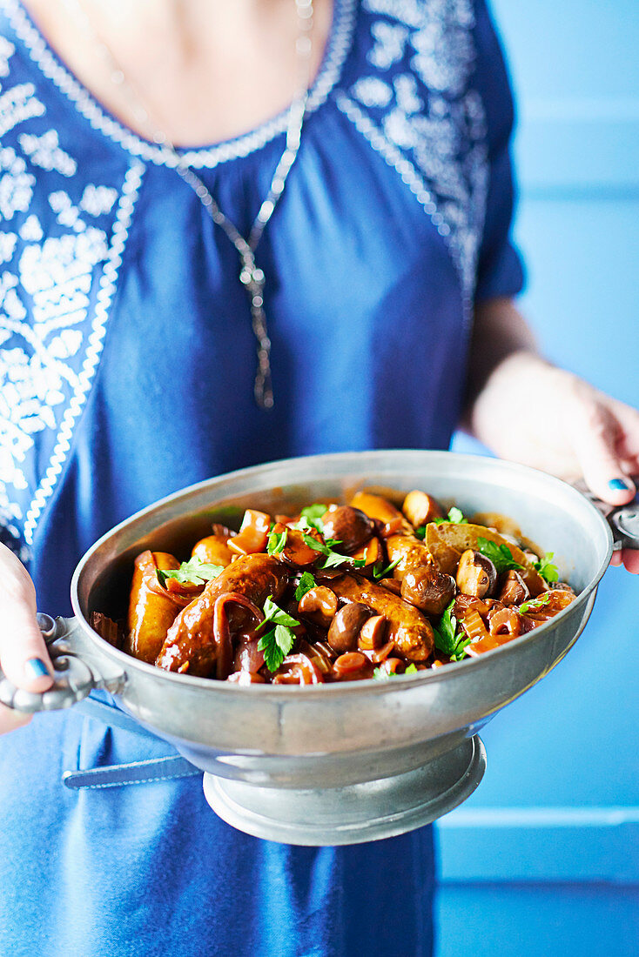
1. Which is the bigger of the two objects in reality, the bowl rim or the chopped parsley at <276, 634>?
The bowl rim.
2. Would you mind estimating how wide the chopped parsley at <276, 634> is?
~2.1 centimeters.
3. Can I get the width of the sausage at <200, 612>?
~3.0 centimeters.
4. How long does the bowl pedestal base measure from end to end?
~14.3 centimeters.
